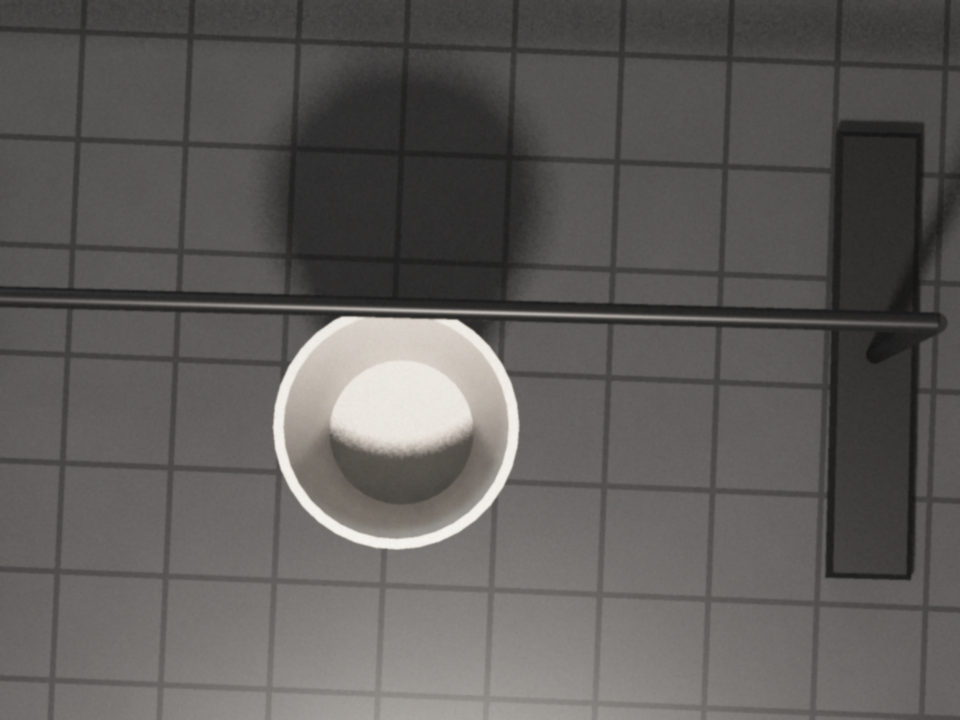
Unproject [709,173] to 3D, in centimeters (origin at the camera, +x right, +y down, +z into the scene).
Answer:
(8.3, -6.7, 140.9)

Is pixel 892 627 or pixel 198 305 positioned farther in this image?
pixel 892 627

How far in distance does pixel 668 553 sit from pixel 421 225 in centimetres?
14.8

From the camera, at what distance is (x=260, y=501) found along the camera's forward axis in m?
1.404

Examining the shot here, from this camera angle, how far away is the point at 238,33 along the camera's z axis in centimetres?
141.2

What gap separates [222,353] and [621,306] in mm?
251

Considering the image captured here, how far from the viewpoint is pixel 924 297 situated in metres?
1.407

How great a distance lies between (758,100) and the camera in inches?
55.52

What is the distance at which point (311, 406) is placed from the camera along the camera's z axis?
1.260 m

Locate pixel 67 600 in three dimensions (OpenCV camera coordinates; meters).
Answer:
(-0.148, 0.086, 1.403)

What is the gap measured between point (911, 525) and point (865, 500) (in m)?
0.019

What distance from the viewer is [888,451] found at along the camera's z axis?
4.567 ft

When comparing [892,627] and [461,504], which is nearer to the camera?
[461,504]

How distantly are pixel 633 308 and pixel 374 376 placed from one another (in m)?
0.130

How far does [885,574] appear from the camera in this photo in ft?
4.560

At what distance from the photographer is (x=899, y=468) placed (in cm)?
139.2

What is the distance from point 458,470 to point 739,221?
17.6 centimetres

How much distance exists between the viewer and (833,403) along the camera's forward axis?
54.89 inches

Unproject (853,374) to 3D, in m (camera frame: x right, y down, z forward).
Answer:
(0.133, 0.005, 1.393)

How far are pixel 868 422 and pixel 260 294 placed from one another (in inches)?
11.30

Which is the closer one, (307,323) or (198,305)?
(198,305)
